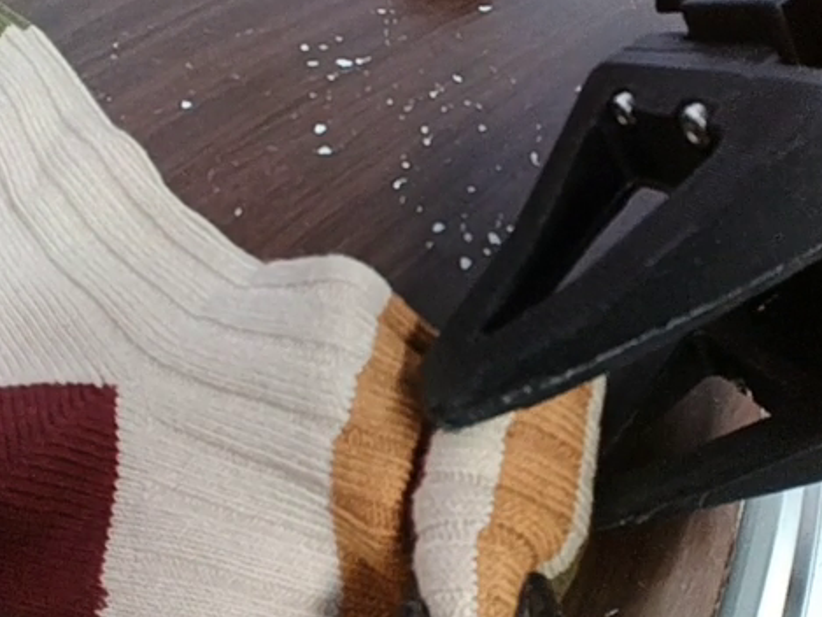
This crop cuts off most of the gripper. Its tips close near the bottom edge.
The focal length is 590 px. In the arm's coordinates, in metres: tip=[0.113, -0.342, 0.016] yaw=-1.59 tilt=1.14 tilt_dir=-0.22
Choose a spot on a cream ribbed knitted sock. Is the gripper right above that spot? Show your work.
Cream ribbed knitted sock: pixel (121, 333)
Where the gripper would land: (477, 598)
Gap right in the picture: about -0.073 m
Gap up in the picture: about 0.041 m
Picture right, in the arm's axes = (cos(yaw), sin(yaw)) = (cos(-1.59), sin(-1.59)) = (-0.019, -1.000)
Picture up, in the arm's axes = (-sin(yaw), cos(yaw)) = (1.000, -0.019)
Move = gap right * picture right + gap up * picture up = -0.073 * (-0.019, -1.000) + 0.041 * (1.000, -0.019) = (0.042, 0.072) m
Target = tip + move = (0.113, -0.342) + (0.042, 0.072) = (0.155, -0.270) m
Length of the move = sqrt(0.042^2 + 0.072^2) = 0.083 m
Lined up (within 0.02 m)? 0.083 >= 0.02, so no
